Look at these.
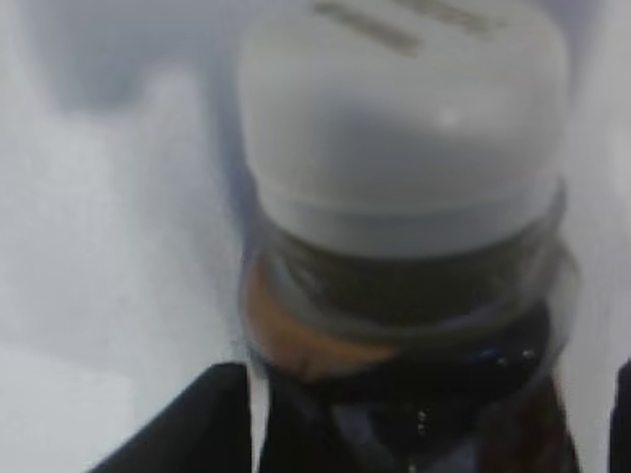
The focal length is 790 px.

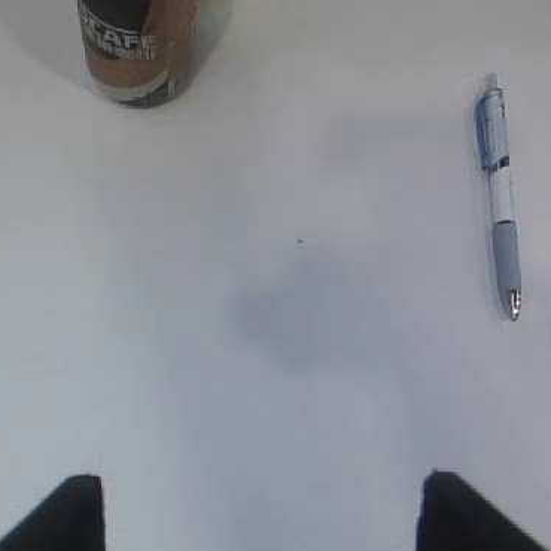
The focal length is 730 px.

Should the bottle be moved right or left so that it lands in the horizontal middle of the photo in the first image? left
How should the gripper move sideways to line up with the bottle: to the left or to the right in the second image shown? left
